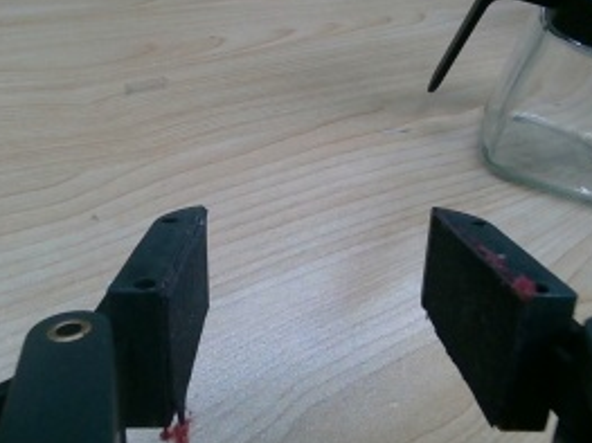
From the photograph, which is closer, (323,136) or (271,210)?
(271,210)

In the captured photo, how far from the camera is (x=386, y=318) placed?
165mm

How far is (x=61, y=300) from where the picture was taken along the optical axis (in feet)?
0.484

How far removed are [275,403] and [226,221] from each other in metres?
0.072

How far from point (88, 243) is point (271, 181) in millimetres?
77

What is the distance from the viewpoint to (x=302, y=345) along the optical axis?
0.153 metres

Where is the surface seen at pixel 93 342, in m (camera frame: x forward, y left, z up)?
(0.064, 0.027, -0.016)

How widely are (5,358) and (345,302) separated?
4.11 inches

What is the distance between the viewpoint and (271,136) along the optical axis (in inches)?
8.95

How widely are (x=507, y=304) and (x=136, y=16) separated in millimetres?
285

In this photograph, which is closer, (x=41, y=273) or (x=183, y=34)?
(x=41, y=273)

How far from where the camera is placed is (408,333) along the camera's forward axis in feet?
0.533

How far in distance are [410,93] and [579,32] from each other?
0.335 ft

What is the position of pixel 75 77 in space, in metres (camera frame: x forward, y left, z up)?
(0.233, 0.108, 0.071)

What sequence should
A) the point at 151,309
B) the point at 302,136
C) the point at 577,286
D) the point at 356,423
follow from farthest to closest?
the point at 302,136 > the point at 577,286 > the point at 356,423 > the point at 151,309

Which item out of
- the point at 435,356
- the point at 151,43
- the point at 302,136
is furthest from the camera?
the point at 151,43

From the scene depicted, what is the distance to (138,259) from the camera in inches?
3.15

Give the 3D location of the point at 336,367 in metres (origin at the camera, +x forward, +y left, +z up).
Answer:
(0.149, -0.012, -0.044)

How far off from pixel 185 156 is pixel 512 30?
29.4cm

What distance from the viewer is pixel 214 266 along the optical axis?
16.8 centimetres

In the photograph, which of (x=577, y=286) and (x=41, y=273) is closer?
(x=41, y=273)

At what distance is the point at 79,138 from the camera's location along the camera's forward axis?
20.3cm

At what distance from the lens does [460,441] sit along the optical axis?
140 mm
